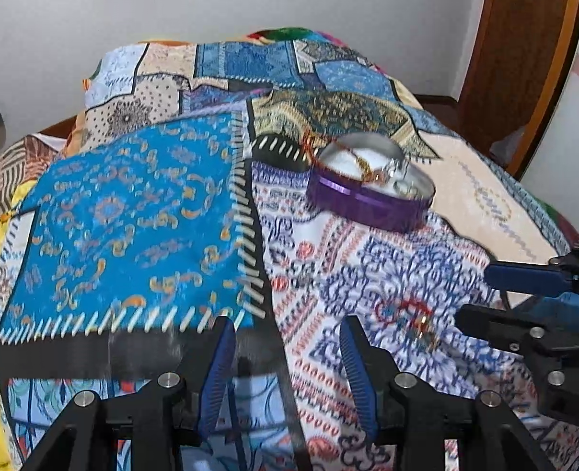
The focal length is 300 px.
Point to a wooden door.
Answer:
[523,37]

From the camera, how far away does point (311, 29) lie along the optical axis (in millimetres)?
1295

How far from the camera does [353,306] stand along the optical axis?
17.8 cm

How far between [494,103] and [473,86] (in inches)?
9.07

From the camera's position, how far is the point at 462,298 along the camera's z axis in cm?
17.2

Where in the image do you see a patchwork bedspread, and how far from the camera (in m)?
(134,229), 0.195 m

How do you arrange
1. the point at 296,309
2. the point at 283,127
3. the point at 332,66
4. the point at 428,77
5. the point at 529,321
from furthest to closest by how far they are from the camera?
the point at 428,77 → the point at 332,66 → the point at 283,127 → the point at 296,309 → the point at 529,321

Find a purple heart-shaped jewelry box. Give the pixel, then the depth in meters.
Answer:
[372, 191], 0.201 meters

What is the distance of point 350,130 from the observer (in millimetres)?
332

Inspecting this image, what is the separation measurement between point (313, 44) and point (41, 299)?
2.670ft

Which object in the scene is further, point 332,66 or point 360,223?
point 332,66

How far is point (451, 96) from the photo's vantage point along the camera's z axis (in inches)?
76.39

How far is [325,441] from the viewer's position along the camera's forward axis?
0.402ft

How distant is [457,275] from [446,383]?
7.7 cm

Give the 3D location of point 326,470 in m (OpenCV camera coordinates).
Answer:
(0.018, 0.115, 0.110)

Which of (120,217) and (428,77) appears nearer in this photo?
(120,217)

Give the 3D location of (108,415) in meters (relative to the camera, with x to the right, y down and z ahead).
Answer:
(-0.050, 0.049, 0.058)

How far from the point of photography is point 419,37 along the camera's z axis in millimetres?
1481

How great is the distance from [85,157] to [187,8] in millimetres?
1240

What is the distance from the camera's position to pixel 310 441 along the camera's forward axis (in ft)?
0.403
